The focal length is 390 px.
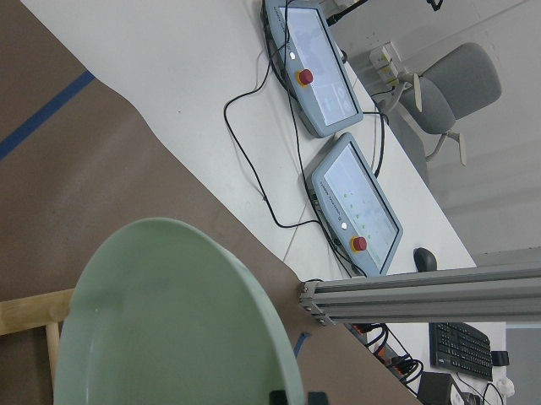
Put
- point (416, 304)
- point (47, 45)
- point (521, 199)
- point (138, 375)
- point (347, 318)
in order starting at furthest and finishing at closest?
1. point (521, 199)
2. point (347, 318)
3. point (416, 304)
4. point (47, 45)
5. point (138, 375)

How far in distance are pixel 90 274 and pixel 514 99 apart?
2.498 m

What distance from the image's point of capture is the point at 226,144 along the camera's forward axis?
65.2cm

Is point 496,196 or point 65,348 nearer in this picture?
point 65,348

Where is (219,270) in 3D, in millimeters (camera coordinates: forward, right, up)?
(213, -28, -36)

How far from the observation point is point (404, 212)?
109.0cm

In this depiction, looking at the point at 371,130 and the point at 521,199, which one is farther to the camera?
the point at 521,199

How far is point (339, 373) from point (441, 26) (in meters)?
2.112

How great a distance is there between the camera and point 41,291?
12.56 inches

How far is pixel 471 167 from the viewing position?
244.5 cm

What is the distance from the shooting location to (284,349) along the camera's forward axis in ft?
0.530

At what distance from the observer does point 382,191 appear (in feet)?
3.086

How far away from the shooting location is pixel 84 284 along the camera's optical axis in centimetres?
24.9

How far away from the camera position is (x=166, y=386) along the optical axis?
8.96 inches

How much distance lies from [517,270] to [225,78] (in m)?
0.525

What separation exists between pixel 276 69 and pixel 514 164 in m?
2.058

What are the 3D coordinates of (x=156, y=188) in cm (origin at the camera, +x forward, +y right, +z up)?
(41.7, -12.1, 1.7)

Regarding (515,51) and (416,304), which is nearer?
(416,304)

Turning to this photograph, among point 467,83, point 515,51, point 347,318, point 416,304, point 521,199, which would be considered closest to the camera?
point 416,304

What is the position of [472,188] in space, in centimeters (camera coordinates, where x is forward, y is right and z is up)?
(244.9, 126.4, 9.7)

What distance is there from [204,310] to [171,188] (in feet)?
0.766

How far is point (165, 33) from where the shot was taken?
1.995 feet

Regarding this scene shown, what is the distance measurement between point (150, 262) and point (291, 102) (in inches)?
25.05
